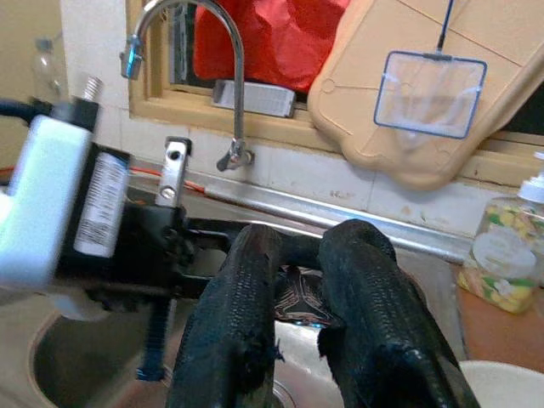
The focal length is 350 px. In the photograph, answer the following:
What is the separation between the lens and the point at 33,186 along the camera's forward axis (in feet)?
0.304

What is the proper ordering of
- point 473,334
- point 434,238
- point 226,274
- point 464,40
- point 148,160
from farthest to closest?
1. point 148,160
2. point 434,238
3. point 464,40
4. point 473,334
5. point 226,274

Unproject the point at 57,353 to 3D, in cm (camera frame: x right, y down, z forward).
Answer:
(-20.2, 14.5, 32.2)

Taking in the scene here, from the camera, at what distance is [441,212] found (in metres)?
0.530

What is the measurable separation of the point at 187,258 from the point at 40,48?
29.39 inches

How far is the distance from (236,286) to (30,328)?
32.6cm

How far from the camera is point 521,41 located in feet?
1.454

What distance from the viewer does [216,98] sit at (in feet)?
2.259

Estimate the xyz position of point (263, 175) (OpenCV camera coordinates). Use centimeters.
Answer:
(-1.7, -4.5, 64.4)

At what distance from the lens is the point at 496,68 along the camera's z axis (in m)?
0.455

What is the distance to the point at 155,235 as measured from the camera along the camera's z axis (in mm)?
141

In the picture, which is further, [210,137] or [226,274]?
[210,137]

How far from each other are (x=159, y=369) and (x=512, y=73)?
53.3 cm

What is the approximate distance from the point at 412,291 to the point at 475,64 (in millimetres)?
483

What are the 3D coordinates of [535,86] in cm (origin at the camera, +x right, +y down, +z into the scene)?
(35.6, -15.3, 46.3)

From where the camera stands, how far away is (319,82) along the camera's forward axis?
550 millimetres

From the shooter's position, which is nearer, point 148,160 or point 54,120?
point 54,120

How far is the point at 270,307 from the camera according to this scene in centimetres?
6.5

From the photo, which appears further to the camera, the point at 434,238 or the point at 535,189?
the point at 434,238

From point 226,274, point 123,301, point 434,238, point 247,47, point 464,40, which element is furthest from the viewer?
point 247,47

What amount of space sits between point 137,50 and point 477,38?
1.531 feet

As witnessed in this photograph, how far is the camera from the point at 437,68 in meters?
0.455

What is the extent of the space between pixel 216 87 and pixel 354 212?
0.369 m
